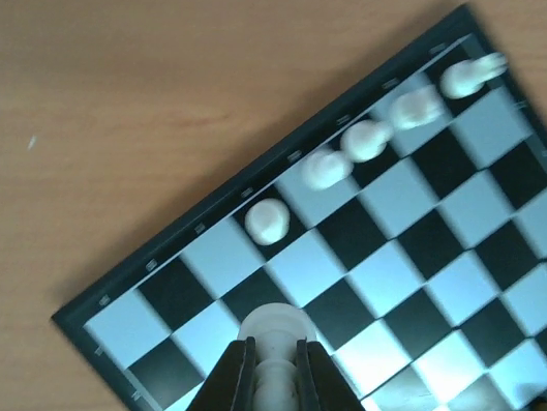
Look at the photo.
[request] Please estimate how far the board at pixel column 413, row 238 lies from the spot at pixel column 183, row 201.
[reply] Best guess: 5.0 in.
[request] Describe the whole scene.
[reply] A checkered game board with a dark border lies at an angle on a brown surface, seen from above. Several white pieces stand along one edge of the board. A dark gripper at the bottom of the view holds another white piece over the board.
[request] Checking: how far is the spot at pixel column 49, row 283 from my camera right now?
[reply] Roughly 8.8 in.
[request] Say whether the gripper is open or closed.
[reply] Closed around a white piece
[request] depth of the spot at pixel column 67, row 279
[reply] 8.8 in, roughly.
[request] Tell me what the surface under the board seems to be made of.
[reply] It seems to be made of wood, or something with a wood-grain finish.
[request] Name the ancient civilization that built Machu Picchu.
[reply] The Inca
